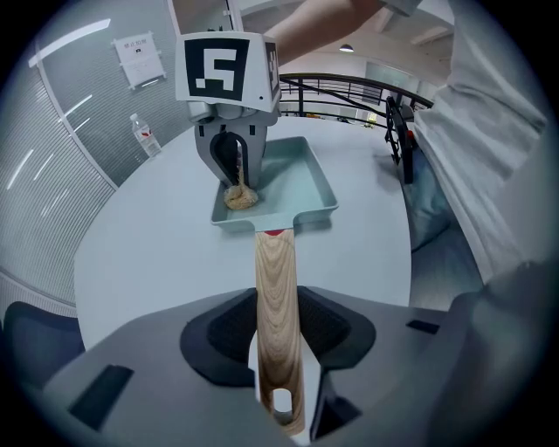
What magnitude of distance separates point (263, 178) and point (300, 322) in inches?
8.72

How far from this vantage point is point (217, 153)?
163mm

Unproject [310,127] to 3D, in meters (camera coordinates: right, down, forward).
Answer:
(0.105, -0.305, 0.354)

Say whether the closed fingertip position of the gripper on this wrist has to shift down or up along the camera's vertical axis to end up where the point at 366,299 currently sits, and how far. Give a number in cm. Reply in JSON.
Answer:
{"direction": "down", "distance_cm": 2.9}

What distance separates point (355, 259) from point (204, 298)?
19.0 cm

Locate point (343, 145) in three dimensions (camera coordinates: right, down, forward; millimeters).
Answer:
(169, -199, 284)

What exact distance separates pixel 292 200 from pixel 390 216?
16.1 centimetres

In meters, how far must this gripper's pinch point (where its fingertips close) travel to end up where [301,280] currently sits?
0.037

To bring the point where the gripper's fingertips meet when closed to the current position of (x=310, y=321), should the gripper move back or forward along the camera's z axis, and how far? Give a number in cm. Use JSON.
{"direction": "back", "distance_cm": 3.4}

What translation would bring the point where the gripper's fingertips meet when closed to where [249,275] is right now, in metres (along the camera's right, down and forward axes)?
(-0.041, 0.008, 0.037)

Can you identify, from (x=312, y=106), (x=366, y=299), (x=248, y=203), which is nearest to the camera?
(x=366, y=299)

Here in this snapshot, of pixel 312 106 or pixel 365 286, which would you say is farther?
pixel 312 106

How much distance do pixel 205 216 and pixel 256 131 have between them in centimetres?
15.2

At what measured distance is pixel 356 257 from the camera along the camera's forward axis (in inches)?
5.70

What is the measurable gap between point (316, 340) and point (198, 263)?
16.4cm

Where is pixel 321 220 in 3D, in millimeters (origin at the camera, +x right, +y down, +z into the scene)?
(62, -4, 177)

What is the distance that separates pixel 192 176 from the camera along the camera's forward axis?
0.894 ft

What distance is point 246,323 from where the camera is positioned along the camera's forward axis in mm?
77

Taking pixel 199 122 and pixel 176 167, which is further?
pixel 176 167

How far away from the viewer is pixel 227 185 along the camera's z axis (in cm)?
19.7

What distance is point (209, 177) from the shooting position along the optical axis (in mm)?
260

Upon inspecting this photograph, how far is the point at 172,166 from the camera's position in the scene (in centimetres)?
32.4

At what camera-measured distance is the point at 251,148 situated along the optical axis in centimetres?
15.0

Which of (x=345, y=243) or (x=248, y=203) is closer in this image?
(x=345, y=243)

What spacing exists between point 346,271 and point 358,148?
307 mm

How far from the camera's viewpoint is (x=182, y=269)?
0.156 meters

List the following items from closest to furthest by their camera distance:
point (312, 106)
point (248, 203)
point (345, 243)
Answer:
1. point (345, 243)
2. point (248, 203)
3. point (312, 106)
